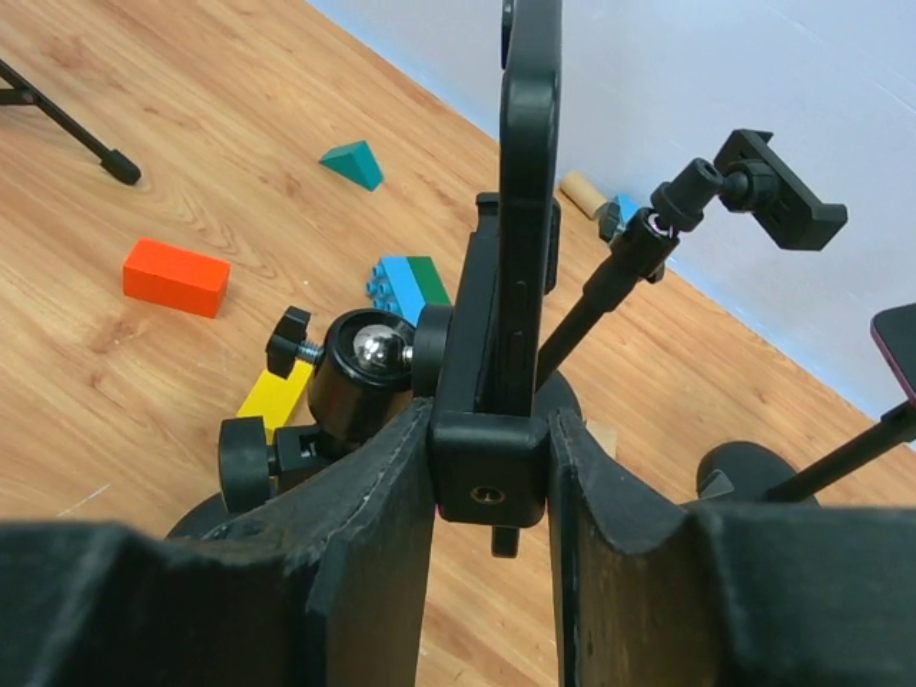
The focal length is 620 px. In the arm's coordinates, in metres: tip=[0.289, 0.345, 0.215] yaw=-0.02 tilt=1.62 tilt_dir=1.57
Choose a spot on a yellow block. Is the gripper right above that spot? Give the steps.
Yellow block: at (275, 394)
Spot straight below the gripper: (329, 649)
Error right in the picture ~ -0.057 m
Error up in the picture ~ 0.121 m
Picture right, in the arm's axes = (cos(yaw), sin(yaw)) = (cos(-0.02), sin(-0.02)) = (1.000, -0.020)
Picture up, in the arm's axes = (-sin(yaw), cos(yaw)) = (0.020, 1.000)
Move = error right * picture right + error up * picture up = -0.057 * (1.000, -0.020) + 0.121 * (0.020, 1.000) = (-0.055, 0.122) m
Goal = tip + move = (0.289, 0.345) + (-0.055, 0.122) = (0.234, 0.467) m
Length of the move = sqrt((-0.055)**2 + 0.122**2) = 0.134 m
Lined up (within 0.02 m)? 0.134 >= 0.02, so no
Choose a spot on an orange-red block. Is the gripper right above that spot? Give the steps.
Orange-red block: at (175, 278)
Spot straight below the gripper: (329, 649)
Error right in the picture ~ -0.127 m
Error up in the picture ~ 0.171 m
Picture right, in the arm's axes = (cos(yaw), sin(yaw)) = (cos(-0.02), sin(-0.02)) = (1.000, -0.020)
Picture up, in the arm's axes = (-sin(yaw), cos(yaw)) = (0.020, 1.000)
Move = error right * picture right + error up * picture up = -0.127 * (1.000, -0.020) + 0.171 * (0.020, 1.000) = (-0.124, 0.174) m
Goal = tip + move = (0.289, 0.345) + (-0.124, 0.174) = (0.165, 0.519) m
Length of the move = sqrt((-0.124)**2 + 0.174**2) = 0.214 m
Lined up (within 0.02 m)? 0.214 >= 0.02, so no
